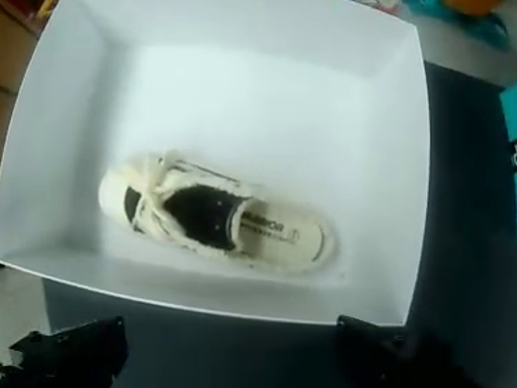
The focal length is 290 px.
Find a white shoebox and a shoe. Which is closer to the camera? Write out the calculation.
White shoebox: pixel (286, 87), depth ≈ 33.9 cm
Shoe: pixel (170, 198), depth ≈ 27.2 cm
Depths: 27.2 < 33.9
Closer to the camera: shoe
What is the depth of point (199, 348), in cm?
34.5
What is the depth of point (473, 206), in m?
0.344
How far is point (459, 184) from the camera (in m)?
0.344
